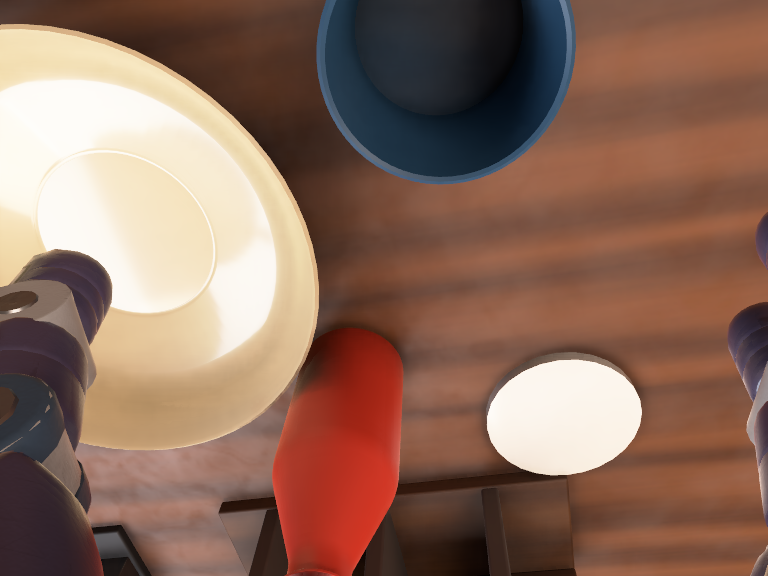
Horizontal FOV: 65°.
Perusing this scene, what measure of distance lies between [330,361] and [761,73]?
266 millimetres

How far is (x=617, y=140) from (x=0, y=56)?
0.301 m

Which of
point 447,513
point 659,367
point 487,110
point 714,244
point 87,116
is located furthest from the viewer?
point 447,513

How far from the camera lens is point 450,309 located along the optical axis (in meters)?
0.373

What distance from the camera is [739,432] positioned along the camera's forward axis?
40.8 centimetres

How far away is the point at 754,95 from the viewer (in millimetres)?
302

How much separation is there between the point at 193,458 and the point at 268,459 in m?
0.056

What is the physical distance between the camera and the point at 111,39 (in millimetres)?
306

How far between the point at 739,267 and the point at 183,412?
34.2cm

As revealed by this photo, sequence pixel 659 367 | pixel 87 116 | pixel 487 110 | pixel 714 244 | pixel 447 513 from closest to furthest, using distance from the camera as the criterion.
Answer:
pixel 487 110
pixel 87 116
pixel 714 244
pixel 659 367
pixel 447 513

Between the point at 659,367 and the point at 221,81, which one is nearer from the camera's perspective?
the point at 221,81

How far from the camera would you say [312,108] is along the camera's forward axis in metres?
0.317

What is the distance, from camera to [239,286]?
1.174 feet

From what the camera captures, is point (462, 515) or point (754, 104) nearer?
point (754, 104)

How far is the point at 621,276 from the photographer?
0.355 meters

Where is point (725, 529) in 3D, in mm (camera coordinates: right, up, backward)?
(256, -181, -454)

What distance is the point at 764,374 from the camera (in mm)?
108

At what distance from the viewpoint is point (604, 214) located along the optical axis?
337 mm

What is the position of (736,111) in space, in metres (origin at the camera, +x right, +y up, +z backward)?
(0.178, 0.089, -0.306)

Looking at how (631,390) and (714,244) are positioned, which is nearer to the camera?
(714,244)

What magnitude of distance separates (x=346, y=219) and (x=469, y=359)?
0.402ft

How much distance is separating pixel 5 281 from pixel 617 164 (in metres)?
0.358

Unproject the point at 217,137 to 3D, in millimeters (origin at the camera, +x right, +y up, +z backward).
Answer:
(-85, 76, -308)
